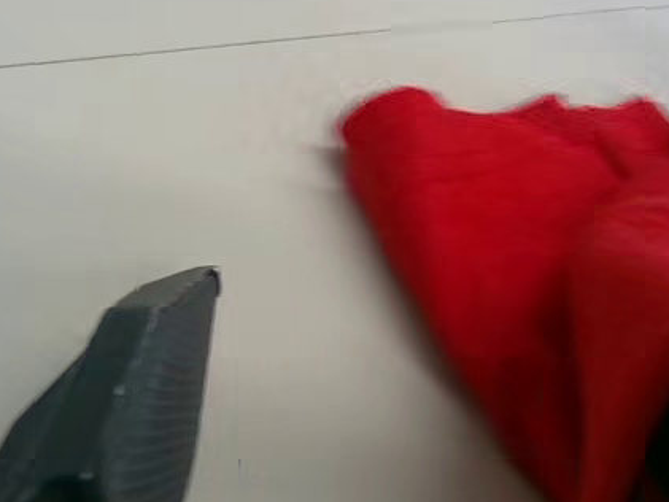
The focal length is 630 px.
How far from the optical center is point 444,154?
142mm

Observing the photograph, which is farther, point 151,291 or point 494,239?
point 494,239

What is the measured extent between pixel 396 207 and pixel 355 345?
0.03 meters

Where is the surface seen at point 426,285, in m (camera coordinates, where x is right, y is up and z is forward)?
(0.018, -0.007, 0.122)

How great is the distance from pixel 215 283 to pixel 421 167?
0.06 meters

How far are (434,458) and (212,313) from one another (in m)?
0.05

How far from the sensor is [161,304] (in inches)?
3.02

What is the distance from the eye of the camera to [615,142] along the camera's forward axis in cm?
17.9

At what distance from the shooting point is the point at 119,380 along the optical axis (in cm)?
6.4

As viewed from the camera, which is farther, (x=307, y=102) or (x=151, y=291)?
(x=307, y=102)

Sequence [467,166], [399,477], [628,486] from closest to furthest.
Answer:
[628,486] → [399,477] → [467,166]

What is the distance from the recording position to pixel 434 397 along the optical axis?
0.377ft

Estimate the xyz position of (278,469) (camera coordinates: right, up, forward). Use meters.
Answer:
(-0.008, -0.033, 0.095)

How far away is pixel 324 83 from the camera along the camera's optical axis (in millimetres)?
176

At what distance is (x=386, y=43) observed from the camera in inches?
8.00

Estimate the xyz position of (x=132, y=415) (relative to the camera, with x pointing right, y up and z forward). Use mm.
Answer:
(-20, -17, 64)

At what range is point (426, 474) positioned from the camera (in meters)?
0.10

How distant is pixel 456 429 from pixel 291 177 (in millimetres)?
67

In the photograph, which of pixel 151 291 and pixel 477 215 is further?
pixel 477 215

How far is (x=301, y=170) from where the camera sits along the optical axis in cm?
14.8

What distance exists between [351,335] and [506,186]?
0.173ft

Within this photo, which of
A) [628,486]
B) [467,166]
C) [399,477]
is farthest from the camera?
[467,166]
